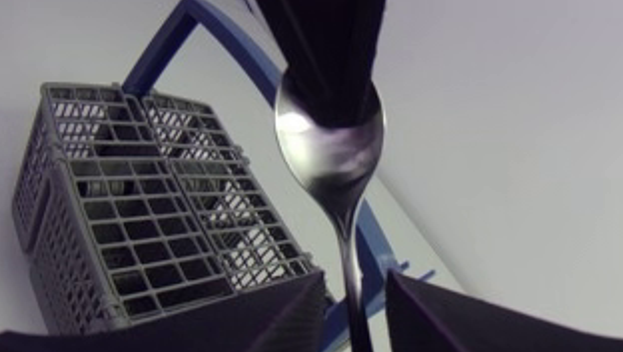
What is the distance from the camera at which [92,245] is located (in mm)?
205

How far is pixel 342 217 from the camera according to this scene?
117 millimetres

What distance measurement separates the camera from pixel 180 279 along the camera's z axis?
8.85 inches

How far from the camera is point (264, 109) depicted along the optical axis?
2.316 feet

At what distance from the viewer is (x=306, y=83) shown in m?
0.108

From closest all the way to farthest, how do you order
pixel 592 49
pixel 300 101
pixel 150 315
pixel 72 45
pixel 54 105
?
pixel 300 101
pixel 150 315
pixel 54 105
pixel 72 45
pixel 592 49

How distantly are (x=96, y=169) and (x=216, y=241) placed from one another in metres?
0.082

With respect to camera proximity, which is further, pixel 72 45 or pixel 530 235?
pixel 530 235

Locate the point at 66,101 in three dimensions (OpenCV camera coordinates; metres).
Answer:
(-0.159, -0.046, 0.260)

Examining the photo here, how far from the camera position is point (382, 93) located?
31.68 inches

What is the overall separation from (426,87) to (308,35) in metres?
0.693

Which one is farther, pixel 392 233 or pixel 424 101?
pixel 424 101

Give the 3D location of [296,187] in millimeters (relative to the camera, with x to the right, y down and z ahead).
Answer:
(-20, 15, 603)

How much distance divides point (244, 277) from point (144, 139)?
0.365 feet

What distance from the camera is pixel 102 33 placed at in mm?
552

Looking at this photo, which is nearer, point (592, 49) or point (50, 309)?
point (50, 309)

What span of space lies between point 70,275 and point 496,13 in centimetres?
70.3

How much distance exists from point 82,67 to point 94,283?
365mm

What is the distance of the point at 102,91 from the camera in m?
0.284

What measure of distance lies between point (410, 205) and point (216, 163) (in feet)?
1.707

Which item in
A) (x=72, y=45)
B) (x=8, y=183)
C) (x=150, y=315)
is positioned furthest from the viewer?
(x=72, y=45)

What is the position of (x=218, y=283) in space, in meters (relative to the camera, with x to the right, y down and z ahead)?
(-0.051, 0.058, 0.238)

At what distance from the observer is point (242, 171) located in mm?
331
